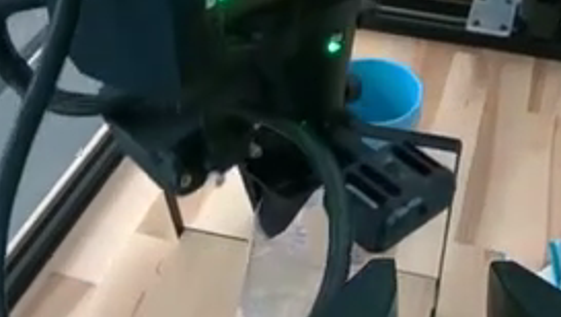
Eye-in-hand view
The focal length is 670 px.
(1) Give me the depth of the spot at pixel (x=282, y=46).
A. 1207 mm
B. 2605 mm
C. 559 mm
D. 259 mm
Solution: D
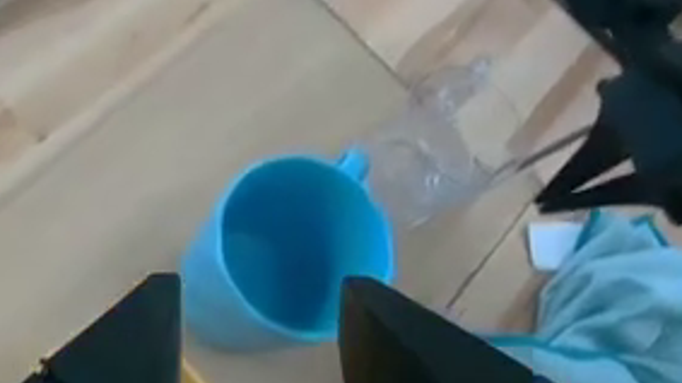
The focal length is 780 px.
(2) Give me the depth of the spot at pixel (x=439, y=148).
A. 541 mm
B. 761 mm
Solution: A
